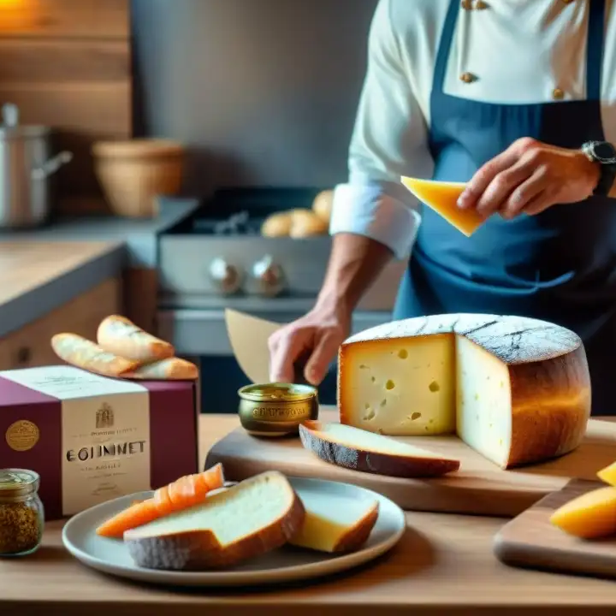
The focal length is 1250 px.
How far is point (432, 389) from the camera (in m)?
1.532
